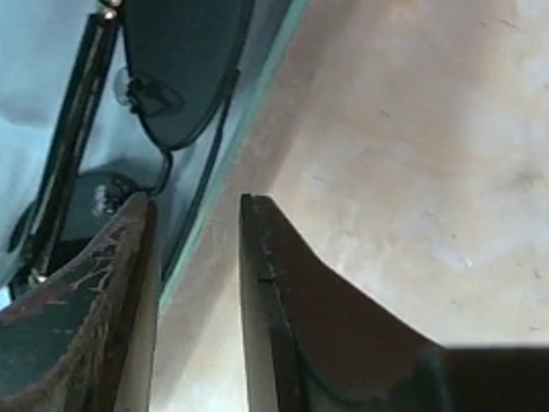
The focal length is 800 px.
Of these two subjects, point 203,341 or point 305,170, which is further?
point 203,341

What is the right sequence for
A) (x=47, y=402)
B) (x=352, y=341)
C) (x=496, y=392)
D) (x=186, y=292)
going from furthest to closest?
(x=186, y=292)
(x=352, y=341)
(x=47, y=402)
(x=496, y=392)

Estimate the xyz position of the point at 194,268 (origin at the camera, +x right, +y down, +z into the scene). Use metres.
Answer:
(-0.021, 0.016, 0.209)

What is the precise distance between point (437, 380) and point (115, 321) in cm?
6.3

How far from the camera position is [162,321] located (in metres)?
0.217

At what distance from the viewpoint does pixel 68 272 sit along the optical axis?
4.09 inches

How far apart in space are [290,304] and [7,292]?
0.126 m

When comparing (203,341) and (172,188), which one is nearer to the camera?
(172,188)

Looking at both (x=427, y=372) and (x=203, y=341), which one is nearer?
(x=427, y=372)

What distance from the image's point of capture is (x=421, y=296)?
191 millimetres

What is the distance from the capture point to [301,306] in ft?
0.311

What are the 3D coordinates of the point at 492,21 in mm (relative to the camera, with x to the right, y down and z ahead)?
(46, -39, 167)

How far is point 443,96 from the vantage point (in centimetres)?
17.5

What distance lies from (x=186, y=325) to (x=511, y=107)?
100 millimetres

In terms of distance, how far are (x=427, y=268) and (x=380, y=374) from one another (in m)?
0.119

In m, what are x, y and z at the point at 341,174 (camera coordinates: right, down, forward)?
(0.015, -0.008, 0.188)

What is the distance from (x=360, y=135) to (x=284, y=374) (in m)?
0.099

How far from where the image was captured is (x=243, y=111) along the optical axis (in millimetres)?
161

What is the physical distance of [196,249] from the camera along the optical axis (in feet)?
0.680

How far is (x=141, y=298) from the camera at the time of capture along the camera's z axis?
0.423 feet

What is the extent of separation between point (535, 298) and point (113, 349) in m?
0.115

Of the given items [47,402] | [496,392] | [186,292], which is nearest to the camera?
[496,392]

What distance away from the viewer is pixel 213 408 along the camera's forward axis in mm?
221
